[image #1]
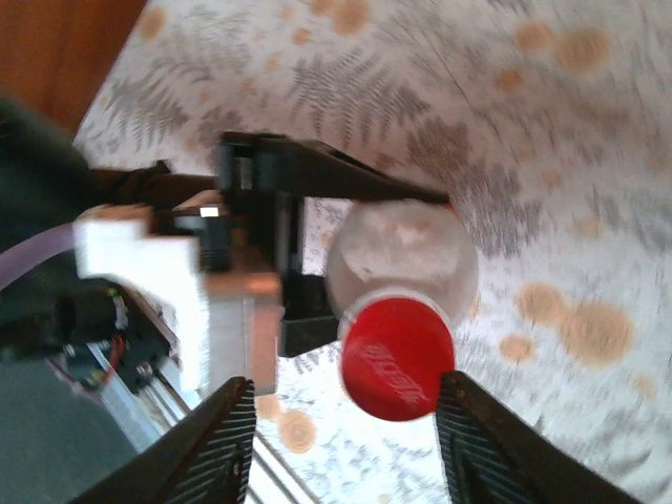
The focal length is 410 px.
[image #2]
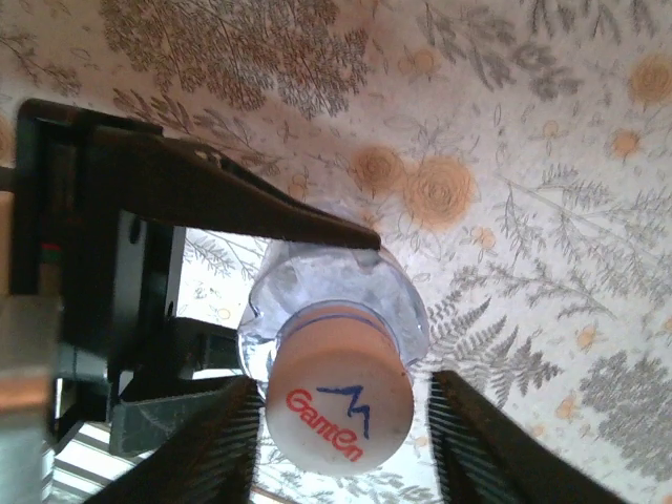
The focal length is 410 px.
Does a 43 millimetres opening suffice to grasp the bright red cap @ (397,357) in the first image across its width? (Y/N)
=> Y.
